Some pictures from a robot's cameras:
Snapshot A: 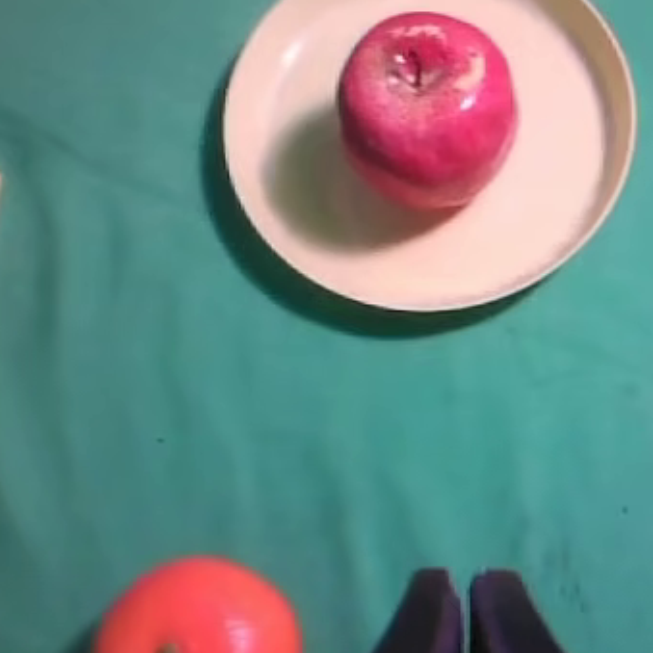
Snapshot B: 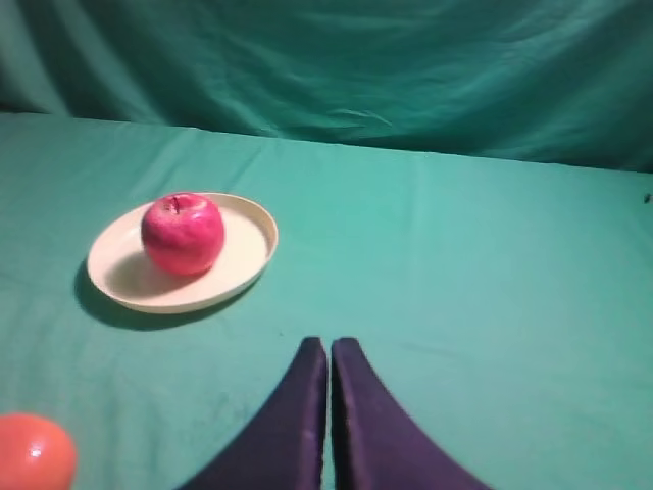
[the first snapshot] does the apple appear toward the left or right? Right.
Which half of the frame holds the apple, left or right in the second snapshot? Left.
